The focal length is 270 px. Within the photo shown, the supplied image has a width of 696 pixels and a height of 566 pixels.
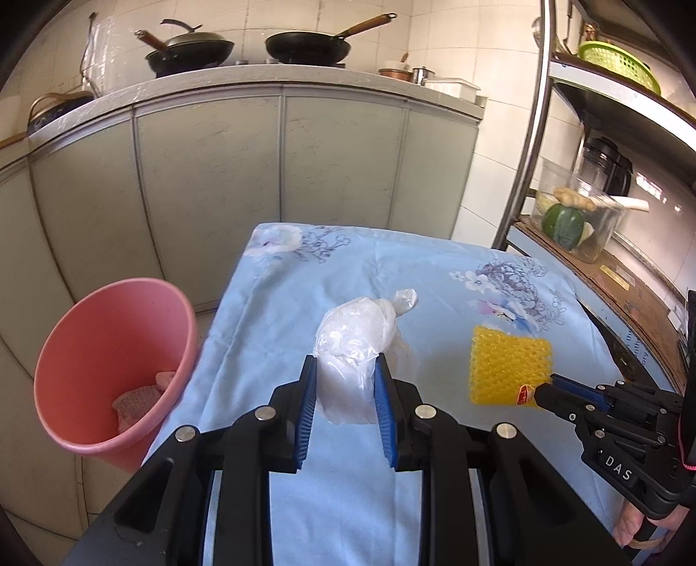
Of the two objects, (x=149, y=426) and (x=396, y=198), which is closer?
(x=149, y=426)

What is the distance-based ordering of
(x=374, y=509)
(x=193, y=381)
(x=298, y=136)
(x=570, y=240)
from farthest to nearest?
(x=298, y=136) > (x=570, y=240) > (x=193, y=381) > (x=374, y=509)

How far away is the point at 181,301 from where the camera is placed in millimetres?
242

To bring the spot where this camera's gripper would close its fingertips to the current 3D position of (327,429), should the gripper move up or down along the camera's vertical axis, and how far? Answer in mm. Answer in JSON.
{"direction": "down", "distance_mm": 61}

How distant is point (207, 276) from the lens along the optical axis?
0.77 metres

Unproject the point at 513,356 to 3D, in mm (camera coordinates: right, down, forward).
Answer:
(121, 44, 163)

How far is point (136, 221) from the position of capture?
0.55 meters

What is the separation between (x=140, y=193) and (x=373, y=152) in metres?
0.70

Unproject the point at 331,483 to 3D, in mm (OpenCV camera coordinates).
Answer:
(-10, 123, 144)

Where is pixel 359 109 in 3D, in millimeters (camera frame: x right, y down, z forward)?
(39, -540, 644)

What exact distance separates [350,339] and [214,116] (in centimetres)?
68.6

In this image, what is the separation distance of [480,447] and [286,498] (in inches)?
5.23

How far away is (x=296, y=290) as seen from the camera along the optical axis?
29.1cm

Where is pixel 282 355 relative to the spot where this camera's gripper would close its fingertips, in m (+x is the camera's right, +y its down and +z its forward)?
(-0.055, 0.017, 0.093)

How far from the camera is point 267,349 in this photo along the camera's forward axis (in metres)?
0.23

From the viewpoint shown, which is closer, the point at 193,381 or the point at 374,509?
the point at 374,509

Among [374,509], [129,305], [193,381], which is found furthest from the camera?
[129,305]

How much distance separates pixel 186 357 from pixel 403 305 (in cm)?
17.7

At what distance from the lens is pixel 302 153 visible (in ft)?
2.20

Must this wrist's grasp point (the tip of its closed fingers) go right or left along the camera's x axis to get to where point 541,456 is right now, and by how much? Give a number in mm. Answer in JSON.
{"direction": "right", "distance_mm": 56}

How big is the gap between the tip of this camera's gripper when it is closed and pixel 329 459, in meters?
0.08

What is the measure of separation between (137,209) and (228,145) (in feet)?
1.00

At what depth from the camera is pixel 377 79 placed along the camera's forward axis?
58.4 centimetres

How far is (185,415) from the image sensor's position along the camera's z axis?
15.7 cm

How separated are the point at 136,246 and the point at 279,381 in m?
0.71

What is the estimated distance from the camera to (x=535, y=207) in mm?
446

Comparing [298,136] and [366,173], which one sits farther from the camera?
[366,173]
